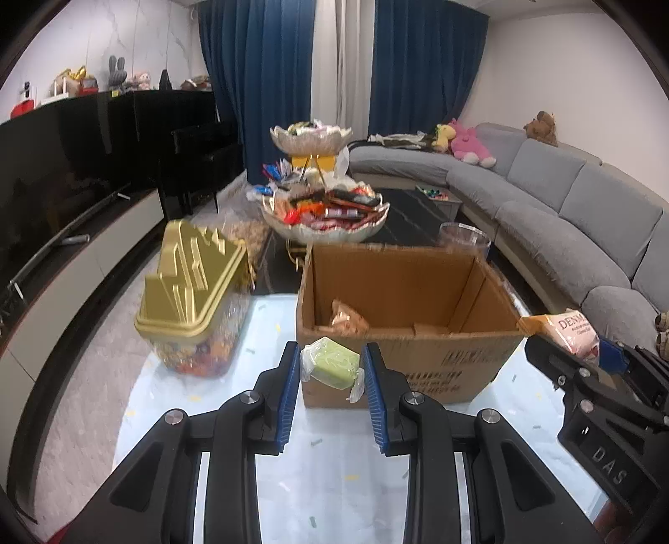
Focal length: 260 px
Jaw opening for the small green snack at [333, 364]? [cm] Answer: 2.7 cm.
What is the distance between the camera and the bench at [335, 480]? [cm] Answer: 22.5 cm.
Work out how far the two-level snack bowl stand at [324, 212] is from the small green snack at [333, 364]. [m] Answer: 0.432 m.
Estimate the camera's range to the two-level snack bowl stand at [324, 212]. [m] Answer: 0.503 m.
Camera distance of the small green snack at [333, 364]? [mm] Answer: 111 mm.
